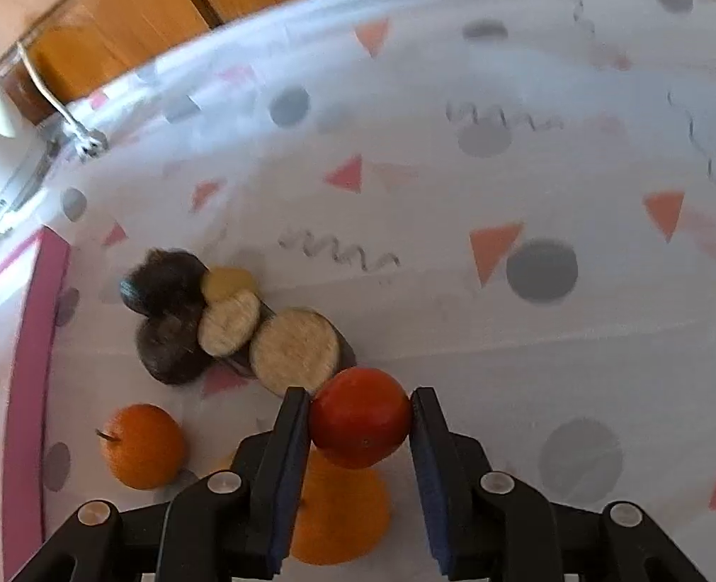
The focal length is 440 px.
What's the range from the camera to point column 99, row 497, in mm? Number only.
179

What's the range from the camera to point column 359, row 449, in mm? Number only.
105

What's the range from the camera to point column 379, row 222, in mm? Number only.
210

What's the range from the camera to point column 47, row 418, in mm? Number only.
219

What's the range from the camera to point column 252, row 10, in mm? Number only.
353

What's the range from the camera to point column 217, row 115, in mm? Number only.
293

